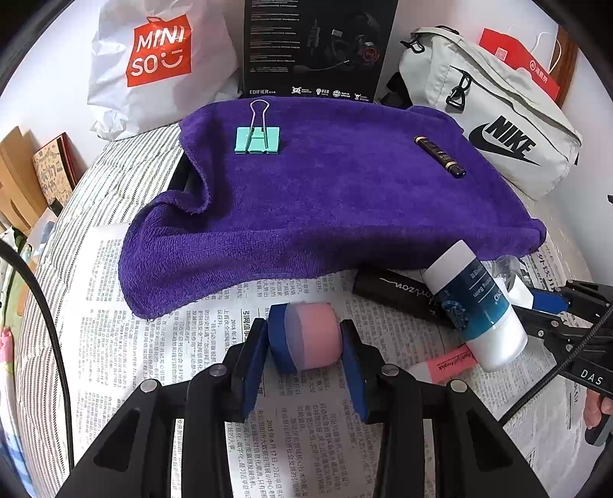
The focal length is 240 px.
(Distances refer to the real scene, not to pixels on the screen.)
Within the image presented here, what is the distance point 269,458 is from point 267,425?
0.02 meters

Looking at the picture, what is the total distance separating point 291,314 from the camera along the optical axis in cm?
11.1

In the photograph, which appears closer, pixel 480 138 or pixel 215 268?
pixel 215 268

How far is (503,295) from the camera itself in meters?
0.10

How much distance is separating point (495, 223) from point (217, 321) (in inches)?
10.94

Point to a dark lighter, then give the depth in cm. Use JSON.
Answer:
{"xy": [441, 157], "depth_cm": 22.8}

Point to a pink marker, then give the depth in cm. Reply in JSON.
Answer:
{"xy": [441, 366], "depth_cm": 10.9}

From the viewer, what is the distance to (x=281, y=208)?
0.548 feet

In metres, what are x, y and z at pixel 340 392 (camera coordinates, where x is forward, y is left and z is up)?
(0.111, -0.019, -0.066)

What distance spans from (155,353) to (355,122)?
301 mm

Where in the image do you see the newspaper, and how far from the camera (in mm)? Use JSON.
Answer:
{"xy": [161, 345], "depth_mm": 114}

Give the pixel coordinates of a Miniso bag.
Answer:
[161,65]

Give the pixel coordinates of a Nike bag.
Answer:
(498, 130)

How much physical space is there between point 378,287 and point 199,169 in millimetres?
145

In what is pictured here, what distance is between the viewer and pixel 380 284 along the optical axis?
0.446 ft

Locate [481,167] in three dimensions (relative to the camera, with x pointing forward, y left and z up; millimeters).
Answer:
(213, -222, 123)

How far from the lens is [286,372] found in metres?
0.11

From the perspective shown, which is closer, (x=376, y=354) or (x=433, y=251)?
(x=376, y=354)

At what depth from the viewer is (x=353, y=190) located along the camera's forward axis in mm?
184

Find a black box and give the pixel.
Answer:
(318, 46)

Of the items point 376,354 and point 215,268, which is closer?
point 376,354

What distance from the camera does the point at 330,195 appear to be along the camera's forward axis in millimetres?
178

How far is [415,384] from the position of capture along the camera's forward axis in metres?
0.07
